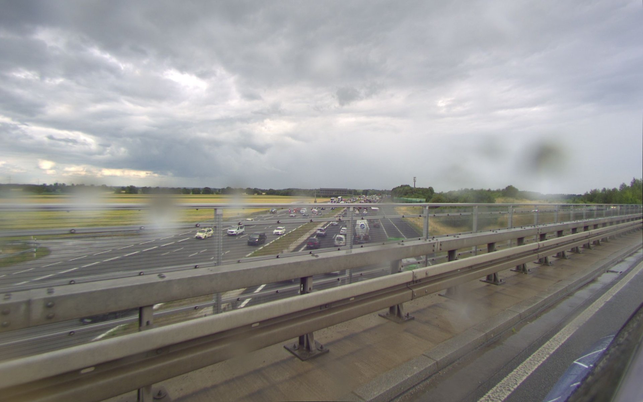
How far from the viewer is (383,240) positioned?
17.4 ft

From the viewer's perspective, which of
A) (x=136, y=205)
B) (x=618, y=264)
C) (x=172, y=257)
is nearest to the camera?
(x=136, y=205)

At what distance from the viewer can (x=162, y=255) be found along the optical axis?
4480cm

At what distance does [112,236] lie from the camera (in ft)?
9.46

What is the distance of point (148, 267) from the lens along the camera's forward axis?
3801 cm

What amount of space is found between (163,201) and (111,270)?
132ft

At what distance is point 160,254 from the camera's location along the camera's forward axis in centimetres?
4558

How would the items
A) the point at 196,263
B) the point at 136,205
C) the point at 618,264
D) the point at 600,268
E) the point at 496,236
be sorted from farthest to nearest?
the point at 196,263 → the point at 618,264 → the point at 600,268 → the point at 496,236 → the point at 136,205

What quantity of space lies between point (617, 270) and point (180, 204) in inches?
341

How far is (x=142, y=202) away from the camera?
2.99 m

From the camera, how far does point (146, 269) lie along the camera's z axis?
37404 mm

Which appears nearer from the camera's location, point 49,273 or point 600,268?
point 600,268

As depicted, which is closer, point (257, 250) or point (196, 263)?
point (196, 263)

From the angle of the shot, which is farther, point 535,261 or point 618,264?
point 618,264

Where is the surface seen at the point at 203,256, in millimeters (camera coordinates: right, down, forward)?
(-15481, 7804, 45172)

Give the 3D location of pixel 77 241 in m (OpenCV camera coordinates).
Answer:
(-1.97, 0.35, 2.74)

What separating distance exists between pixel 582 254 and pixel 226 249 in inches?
1890

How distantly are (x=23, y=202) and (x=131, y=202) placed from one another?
0.71 metres

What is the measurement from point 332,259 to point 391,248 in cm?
794

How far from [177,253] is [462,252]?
46213 mm

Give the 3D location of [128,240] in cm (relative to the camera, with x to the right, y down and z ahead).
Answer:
(-169, 37, 298)

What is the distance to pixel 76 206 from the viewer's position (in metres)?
2.69

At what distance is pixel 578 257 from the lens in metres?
8.07
